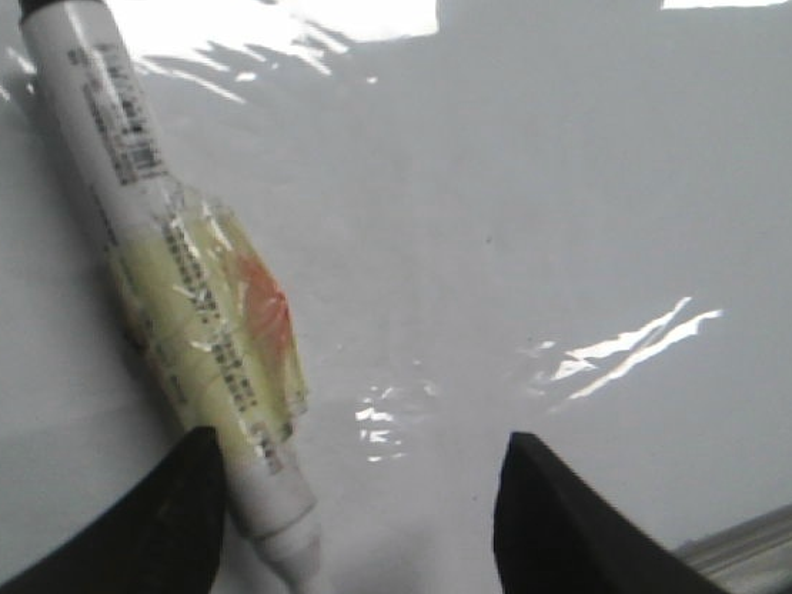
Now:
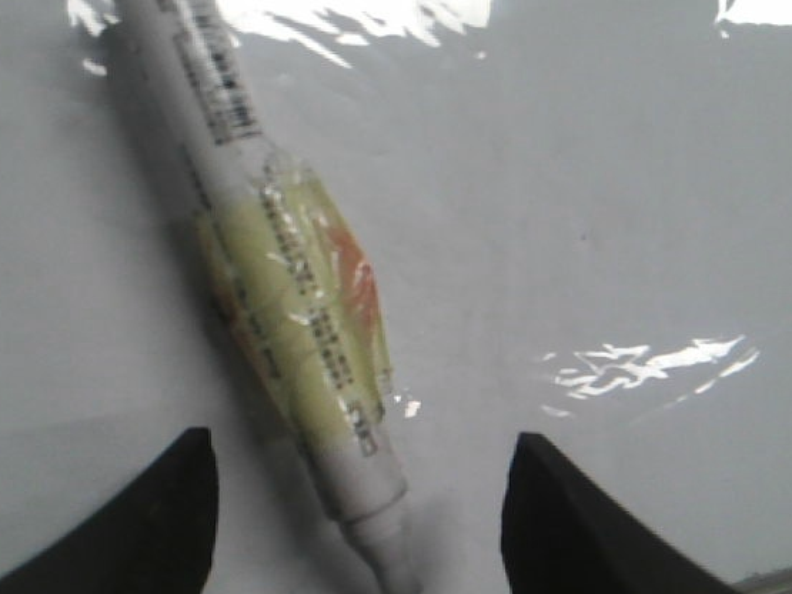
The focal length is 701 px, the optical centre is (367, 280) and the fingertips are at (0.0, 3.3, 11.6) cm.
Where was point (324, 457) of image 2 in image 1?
[231, 477]
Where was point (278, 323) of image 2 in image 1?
[182, 351]
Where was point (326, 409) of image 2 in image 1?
[230, 431]
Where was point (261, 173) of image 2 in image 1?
[165, 210]
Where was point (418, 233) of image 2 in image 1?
[328, 253]
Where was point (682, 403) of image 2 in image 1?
[600, 389]
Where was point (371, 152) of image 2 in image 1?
[276, 181]
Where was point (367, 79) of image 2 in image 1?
[265, 113]
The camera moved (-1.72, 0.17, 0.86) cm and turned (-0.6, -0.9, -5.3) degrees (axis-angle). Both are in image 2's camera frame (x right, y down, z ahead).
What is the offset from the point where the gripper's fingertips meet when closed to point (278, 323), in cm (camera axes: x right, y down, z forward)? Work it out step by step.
Match in image 1: (182, 351)
Lens distortion: small
With the camera's turn undone = (182, 351) rotated by (0.6, 0.9, 5.3) degrees = (188, 327)
Shift in x = 188 − 278 = -90 px
Pixels from centre = 188 − 367 = -179 px
Depth = (focal length × move right − pixels from centre × move ahead) / shift = (701 × (-1.72) − (-179) × 0.86) / (-90) = (-1205.72 − (-153.94)) / (-90) = -1051.78 / (-90) = 11.7 cm
Right of the camera = (x − centre x) × depth / focal length = (278 − 367) × 11.7 / 701 = -1.5 cm
Down from the camera = (y − centre y) × depth / focal length = (323 − 280) × 11.7 / 701 = 0.7 cm
Offset = (right, down, depth) − fingertips = (-1.5, 0.7, 11.7) − (0.0, 3.3, 11.6) = (-1.5, -2.6, 0.1) cm
Would the fingertips close on that exact spot? no
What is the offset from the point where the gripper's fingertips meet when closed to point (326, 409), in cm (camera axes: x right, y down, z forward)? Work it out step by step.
Match in image 1: (230, 431)
Lens distortion: small
With the camera's turn undone = (230, 431) rotated by (0.6, 0.9, 5.3) degrees = (229, 410)
Shift in x = 229 − 326 = -97 px
Pixels from centre = 229 − 367 = -138 px
Depth = (focal length × move right − pixels from centre × move ahead) / shift = (701 × (-1.72) − (-138) × 0.86) / (-97) = (-1205.72 − (-118.68)) / (-97) = -1087.04 / (-97) = 11.2 cm
Right of the camera = (x − centre x) × depth / focal length = (326 − 367) × 11.2 / 701 = -0.7 cm
Down from the camera = (y − centre y) × depth / focal length = (409 − 280) × 11.2 / 701 = 2.1 cm
Offset = (right, down, depth) − fingertips = (-0.7, 2.1, 11.2) − (0.0, 3.3, 11.6) = (-0.7, -1.2, -0.4) cm
Would the fingertips close on that exact spot? maybe
